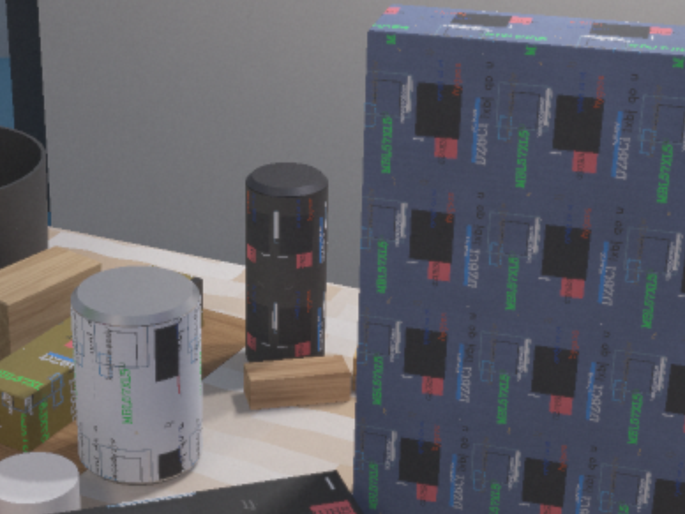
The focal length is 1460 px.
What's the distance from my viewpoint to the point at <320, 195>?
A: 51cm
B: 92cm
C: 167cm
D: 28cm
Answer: B
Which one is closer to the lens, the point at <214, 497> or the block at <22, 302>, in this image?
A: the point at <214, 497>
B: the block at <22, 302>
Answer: A
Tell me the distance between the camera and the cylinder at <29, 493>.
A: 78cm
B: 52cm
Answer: A
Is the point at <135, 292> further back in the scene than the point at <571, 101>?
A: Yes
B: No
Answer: A
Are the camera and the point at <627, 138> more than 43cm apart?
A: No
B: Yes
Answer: B
